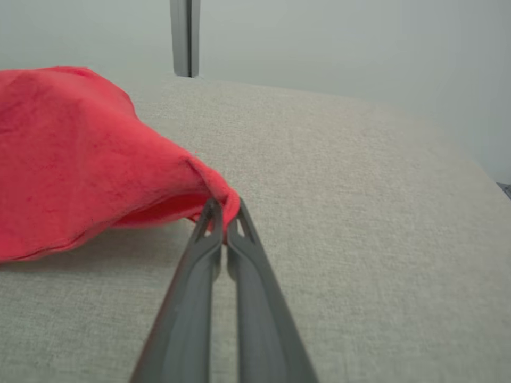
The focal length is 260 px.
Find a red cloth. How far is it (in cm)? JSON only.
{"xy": [31, 165], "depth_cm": 13.1}
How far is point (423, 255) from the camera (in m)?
0.18
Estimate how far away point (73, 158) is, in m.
0.13
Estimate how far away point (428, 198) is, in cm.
22.6
